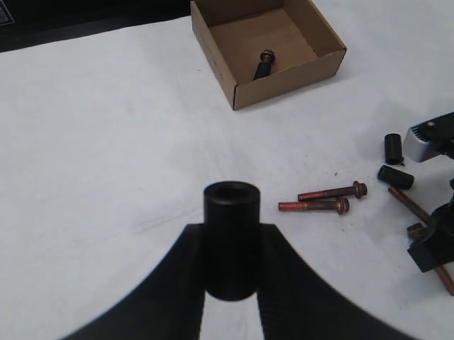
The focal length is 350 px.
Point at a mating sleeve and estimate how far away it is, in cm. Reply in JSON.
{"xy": [231, 246], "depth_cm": 10.5}
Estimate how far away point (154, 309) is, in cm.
6.9
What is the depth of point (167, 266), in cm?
8.7
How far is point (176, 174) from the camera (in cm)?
38.6
